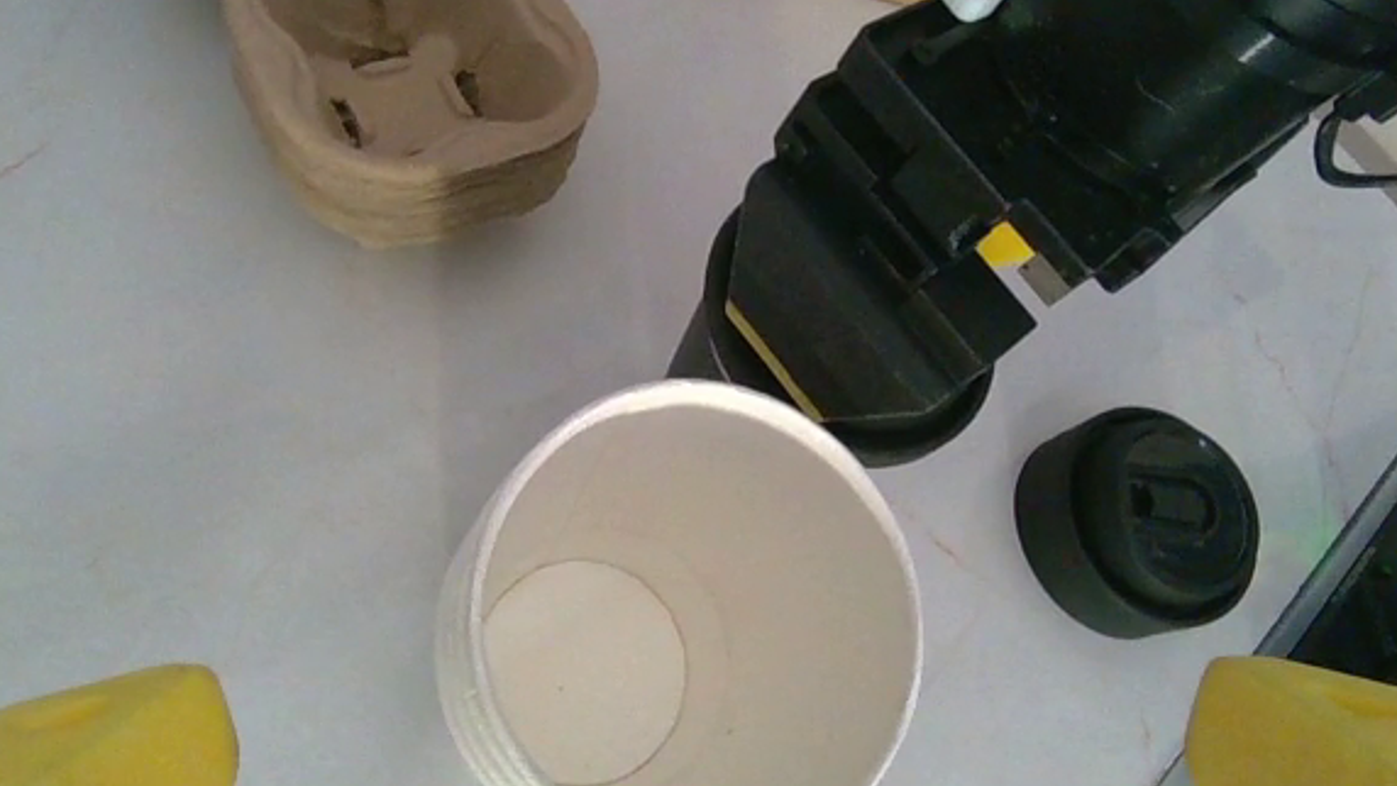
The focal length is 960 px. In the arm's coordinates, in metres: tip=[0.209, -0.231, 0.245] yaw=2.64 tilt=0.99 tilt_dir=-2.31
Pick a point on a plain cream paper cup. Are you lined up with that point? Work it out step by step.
Plain cream paper cup: pixel (619, 645)
Spot straight below the gripper: (553, 775)
Gap right in the image: about 0.049 m
Gap up in the image: about 0.053 m
Image right, in the arm's axes = (cos(yaw), sin(yaw)) = (cos(2.64), sin(2.64)) = (-0.877, 0.481)
Image up, in the arm's axes = (-sin(yaw), cos(yaw)) = (-0.481, -0.877)
Move = gap right * image right + gap up * image up = 0.049 * (-0.877, 0.481) + 0.053 * (-0.481, -0.877) = (-0.068, -0.023) m
New position = tip + move = (0.209, -0.231) + (-0.068, -0.023) = (0.141, -0.254) m
Distance to move = sqrt((-0.068)^2 + (-0.023)^2) = 0.072 m
Lined up (within 0.02 m)? 0.072 >= 0.02, so no
